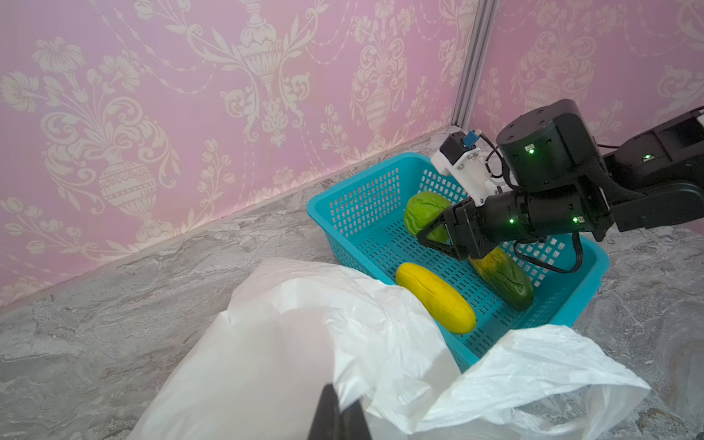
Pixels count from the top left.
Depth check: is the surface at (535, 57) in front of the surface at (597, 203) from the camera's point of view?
no
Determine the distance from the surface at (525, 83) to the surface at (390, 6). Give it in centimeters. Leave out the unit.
40.1
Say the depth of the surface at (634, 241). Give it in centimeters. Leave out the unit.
56.4
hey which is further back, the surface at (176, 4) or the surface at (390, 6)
surface at (390, 6)
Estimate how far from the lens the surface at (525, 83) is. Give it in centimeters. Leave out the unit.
78.8
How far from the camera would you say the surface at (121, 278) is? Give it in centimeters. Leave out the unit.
49.9
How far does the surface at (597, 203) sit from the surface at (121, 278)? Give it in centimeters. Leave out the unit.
67.5
